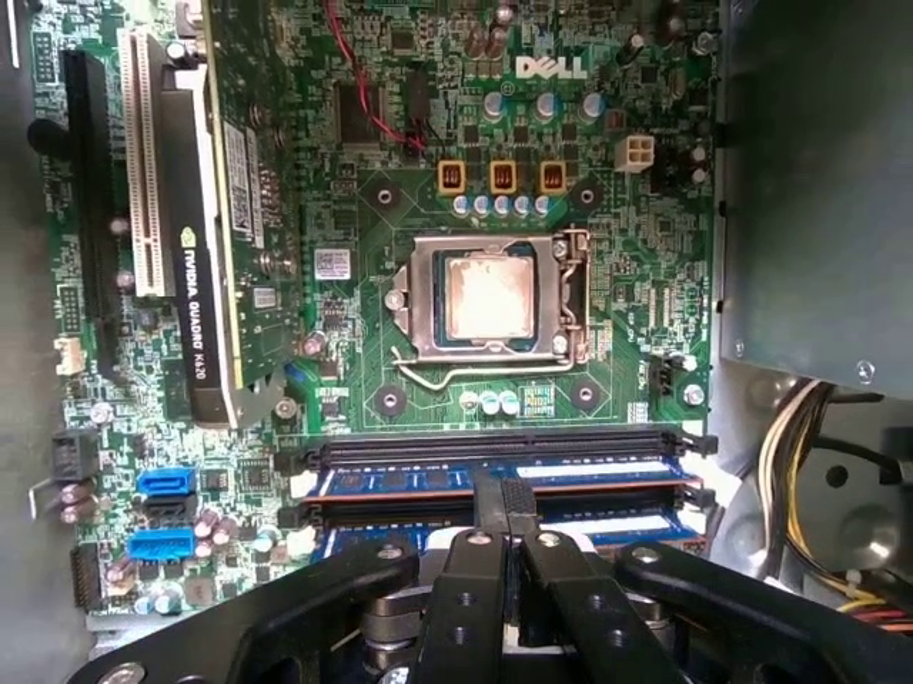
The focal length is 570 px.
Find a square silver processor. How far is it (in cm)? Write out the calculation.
Position in the image: (490, 288)
Endpoints: (445, 297), (532, 297)
Size in pixels = 532 - 445 = 87 px
Actual size ≈ 3.2 cm
Distance = focal length × actual size / size in pixels = 570 × 3.2 / 87 = 21.0 cm
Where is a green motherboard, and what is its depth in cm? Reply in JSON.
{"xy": [480, 257], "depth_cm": 20.5}
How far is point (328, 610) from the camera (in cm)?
9.7
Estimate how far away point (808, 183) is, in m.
0.176
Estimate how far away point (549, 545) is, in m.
0.118
